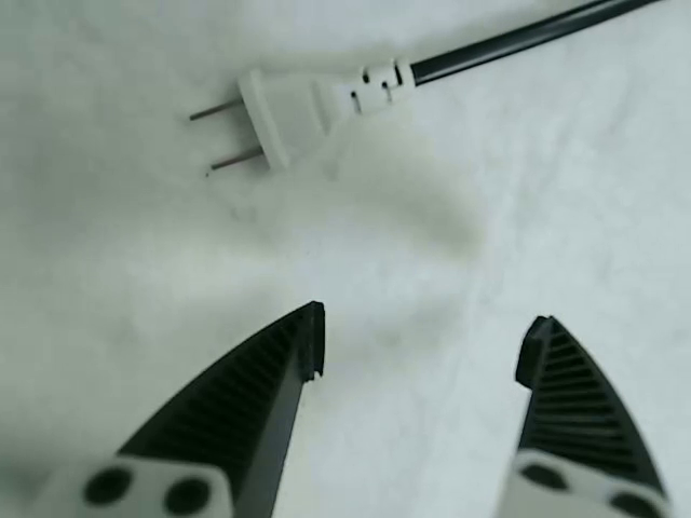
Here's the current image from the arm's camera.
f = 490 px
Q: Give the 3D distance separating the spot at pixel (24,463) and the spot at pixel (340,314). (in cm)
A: Approximately 13.9 cm.
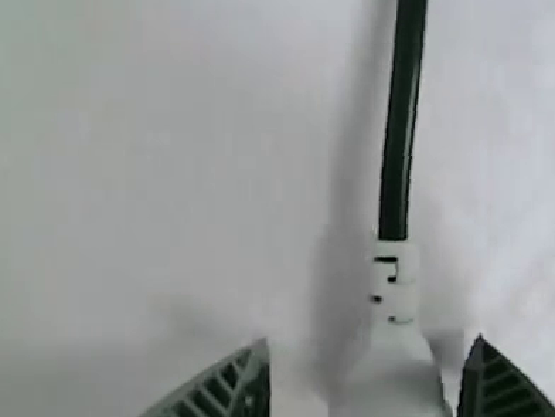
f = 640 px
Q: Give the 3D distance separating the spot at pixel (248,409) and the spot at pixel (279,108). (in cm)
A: Approximately 6.0 cm.
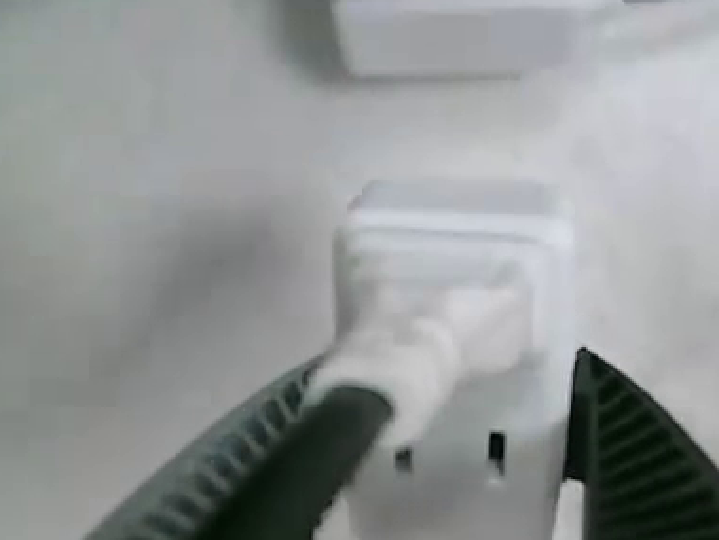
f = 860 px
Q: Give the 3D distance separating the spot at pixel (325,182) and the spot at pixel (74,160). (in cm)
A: Approximately 5.5 cm.
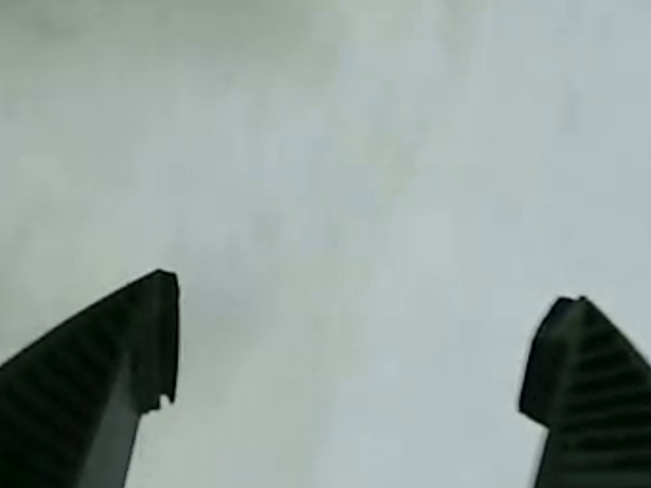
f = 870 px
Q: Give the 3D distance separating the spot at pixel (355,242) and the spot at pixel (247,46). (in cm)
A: Approximately 5.0 cm.
